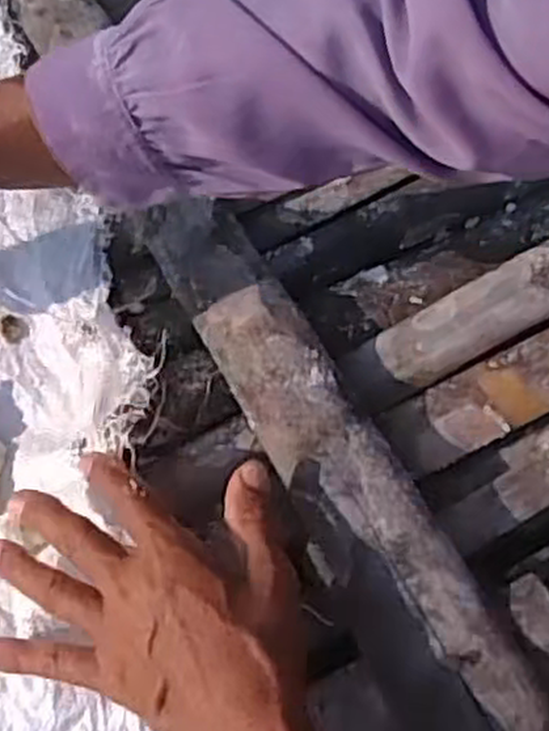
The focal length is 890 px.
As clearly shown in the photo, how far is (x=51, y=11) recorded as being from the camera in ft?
1.994

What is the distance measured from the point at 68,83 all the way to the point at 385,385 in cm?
25.2

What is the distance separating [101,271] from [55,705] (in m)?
0.243

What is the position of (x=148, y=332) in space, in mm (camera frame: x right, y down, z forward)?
(-79, -22, 564)

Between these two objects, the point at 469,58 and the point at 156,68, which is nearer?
the point at 469,58

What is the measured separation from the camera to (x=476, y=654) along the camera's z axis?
1.386ft

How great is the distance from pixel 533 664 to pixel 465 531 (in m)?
0.074

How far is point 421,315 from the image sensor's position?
0.528 metres

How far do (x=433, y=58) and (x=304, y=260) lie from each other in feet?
0.871

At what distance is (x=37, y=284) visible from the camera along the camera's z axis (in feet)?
1.800

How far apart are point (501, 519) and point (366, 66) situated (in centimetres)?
26.1

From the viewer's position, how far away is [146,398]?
0.496 metres

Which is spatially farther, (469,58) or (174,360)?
(174,360)

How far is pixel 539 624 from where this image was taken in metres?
0.439

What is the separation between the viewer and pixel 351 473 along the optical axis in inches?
18.21

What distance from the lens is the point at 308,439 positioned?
1.550 feet

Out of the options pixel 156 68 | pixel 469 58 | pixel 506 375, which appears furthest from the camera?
pixel 506 375

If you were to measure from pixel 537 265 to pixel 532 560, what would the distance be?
16.9cm

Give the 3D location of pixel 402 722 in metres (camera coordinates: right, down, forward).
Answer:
(0.061, 0.165, 0.432)

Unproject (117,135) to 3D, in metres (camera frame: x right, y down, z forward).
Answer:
(-0.067, -0.098, 0.372)

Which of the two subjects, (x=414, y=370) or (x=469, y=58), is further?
(x=414, y=370)

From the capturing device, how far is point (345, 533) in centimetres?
45.8

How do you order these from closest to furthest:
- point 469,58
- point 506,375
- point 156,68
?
point 469,58 → point 156,68 → point 506,375
